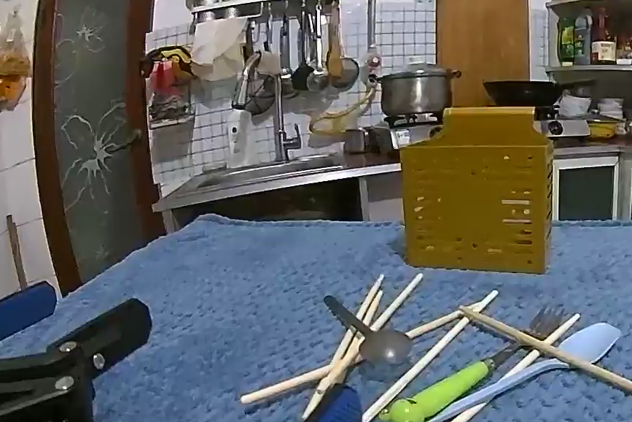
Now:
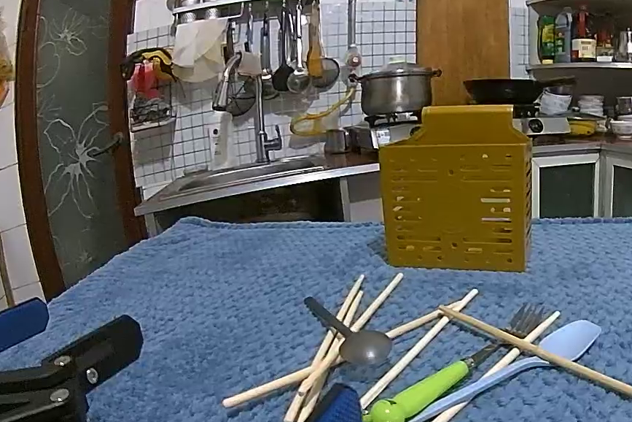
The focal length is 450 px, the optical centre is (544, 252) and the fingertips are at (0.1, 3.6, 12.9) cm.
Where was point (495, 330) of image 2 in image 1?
[515, 331]
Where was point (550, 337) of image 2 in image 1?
[570, 339]
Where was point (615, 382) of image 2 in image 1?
out of view
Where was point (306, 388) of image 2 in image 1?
[325, 386]
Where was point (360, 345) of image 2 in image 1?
[380, 344]
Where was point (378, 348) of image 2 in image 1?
[398, 348]
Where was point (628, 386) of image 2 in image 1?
out of view
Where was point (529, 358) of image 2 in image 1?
[549, 359]
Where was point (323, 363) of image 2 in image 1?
[342, 361]
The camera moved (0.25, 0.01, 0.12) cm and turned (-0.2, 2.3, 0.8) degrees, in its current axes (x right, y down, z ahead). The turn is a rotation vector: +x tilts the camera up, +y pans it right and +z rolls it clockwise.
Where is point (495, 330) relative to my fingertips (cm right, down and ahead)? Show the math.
In image 1: (515, 331)
Lens distortion: small
Without the rotation = (515, 331) rotated by (0.2, -2.3, -0.8) degrees = (498, 330)
Disparity in x = 498 − 495 = 3 px, too small to triangulate
Estimated depth ≈ 32.6 cm
Right of the camera ≈ -3.6 cm
Down from the camera ≈ 5.8 cm
From the fingertips = (right, down, depth) − fingertips = (-3.6, 5.8, 32.6) − (0.1, 3.6, 12.9) = (-3.7, 2.2, 19.7) cm
Between the fingers? no
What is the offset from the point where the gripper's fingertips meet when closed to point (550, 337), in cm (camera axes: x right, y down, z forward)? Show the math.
In image 1: (570, 339)
Lens distortion: small
Without the rotation = (570, 339) rotated by (0.2, -2.3, -0.8) degrees = (553, 337)
Disparity in x = 553 − 550 = 3 px, too small to triangulate
Estimated depth ≈ 32.2 cm
Right of the camera = (x − centre x) × depth / focal length = (550 − 544) × 32.2 / 450 = 0.4 cm
Down from the camera = (y − centre y) × depth / focal length = (337 − 252) × 32.2 / 450 = 6.1 cm
From the fingertips = (right, down, depth) − fingertips = (0.4, 6.1, 32.2) − (0.1, 3.6, 12.9) = (0.3, 2.5, 19.3) cm
Between the fingers? no
